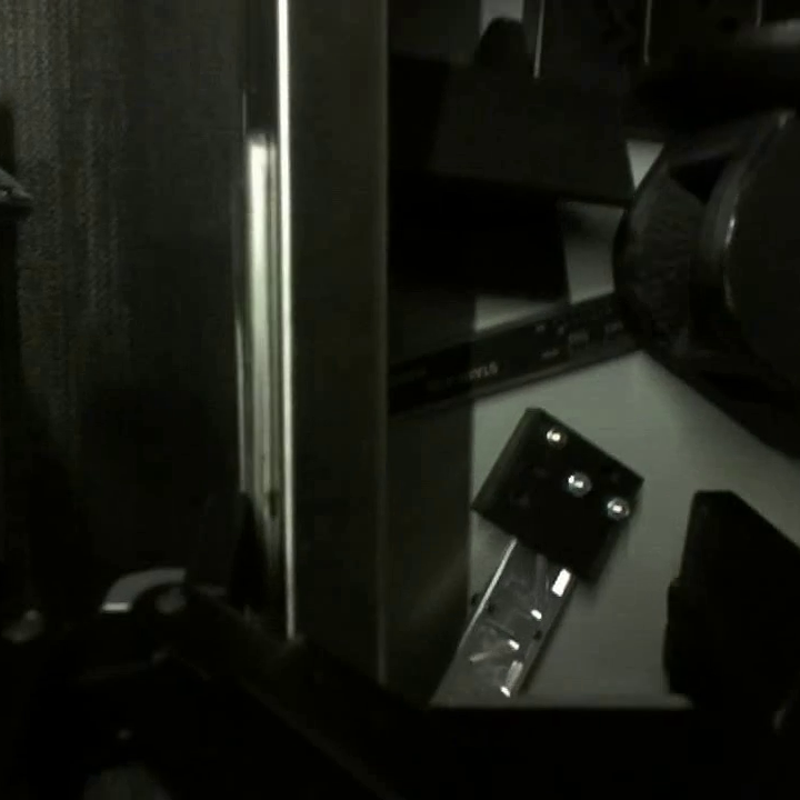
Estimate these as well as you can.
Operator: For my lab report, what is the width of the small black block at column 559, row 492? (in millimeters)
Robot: Something like 38 millimetres.
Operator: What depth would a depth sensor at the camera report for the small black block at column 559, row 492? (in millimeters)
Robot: Depth: 207 millimetres.
